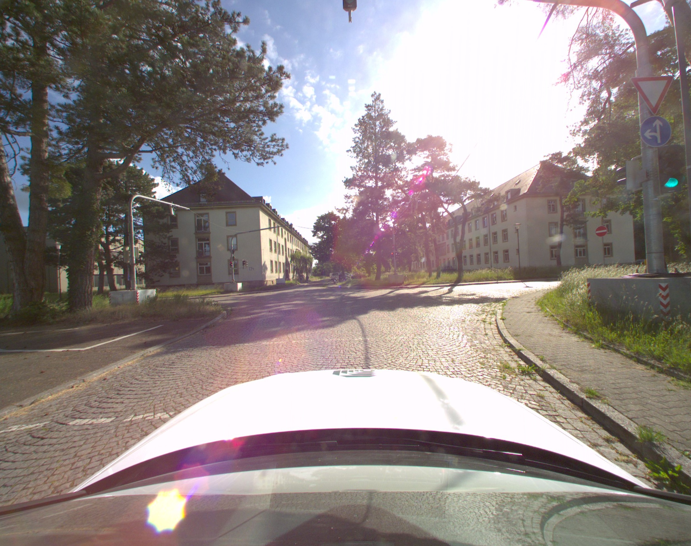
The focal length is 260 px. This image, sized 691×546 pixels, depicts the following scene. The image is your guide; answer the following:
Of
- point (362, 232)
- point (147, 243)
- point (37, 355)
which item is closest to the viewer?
point (37, 355)

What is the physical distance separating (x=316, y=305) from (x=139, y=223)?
3350 cm

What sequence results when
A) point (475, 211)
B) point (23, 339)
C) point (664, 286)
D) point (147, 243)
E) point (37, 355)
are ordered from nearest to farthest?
point (664, 286) < point (37, 355) < point (23, 339) < point (475, 211) < point (147, 243)

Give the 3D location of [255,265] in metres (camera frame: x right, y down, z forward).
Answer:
(-13.74, -0.81, 37.52)

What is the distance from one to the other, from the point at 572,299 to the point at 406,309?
5117 mm

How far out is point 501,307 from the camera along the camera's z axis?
9.39 meters

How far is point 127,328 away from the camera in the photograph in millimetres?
8288

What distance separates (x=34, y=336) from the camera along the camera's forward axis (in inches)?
293

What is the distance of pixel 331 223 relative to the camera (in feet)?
152

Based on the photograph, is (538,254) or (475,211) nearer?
(475,211)

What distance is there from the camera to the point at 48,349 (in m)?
6.04

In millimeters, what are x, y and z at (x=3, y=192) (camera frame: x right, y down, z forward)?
(-12684, -2845, 9454)

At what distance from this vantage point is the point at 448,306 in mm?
10319

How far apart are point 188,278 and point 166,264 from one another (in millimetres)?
5530

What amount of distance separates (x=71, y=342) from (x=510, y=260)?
50.4 metres

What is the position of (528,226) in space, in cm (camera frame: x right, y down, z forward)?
(2695, -668, 3911)

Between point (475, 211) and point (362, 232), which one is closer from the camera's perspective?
point (475, 211)

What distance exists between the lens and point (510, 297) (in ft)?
39.3

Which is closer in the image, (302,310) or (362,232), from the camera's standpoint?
(302,310)

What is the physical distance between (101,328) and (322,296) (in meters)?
11.3

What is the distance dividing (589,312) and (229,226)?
39836 mm

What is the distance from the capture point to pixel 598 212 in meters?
15.7

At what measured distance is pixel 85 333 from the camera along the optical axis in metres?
7.58
